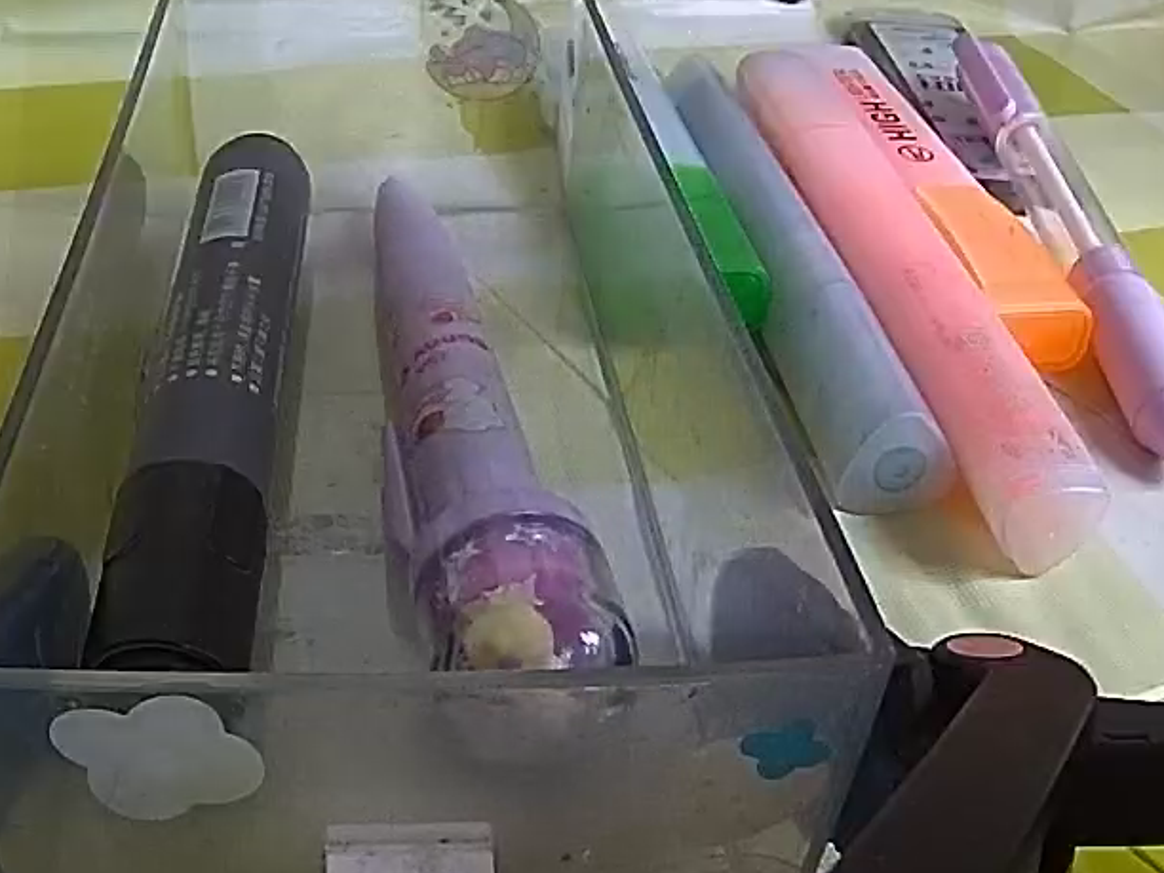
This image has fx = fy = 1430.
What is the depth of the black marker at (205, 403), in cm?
17.5
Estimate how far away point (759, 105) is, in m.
0.267
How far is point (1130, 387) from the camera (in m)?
0.195
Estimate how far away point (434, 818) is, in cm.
9.6
